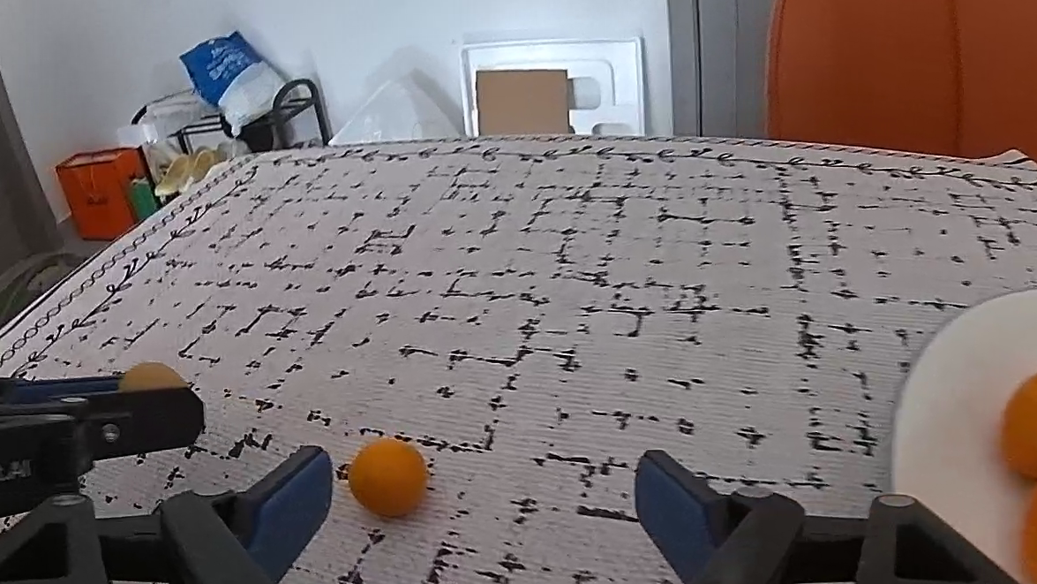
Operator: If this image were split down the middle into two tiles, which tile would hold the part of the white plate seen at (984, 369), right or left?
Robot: Right
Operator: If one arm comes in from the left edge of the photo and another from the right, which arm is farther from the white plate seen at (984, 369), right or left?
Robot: Left
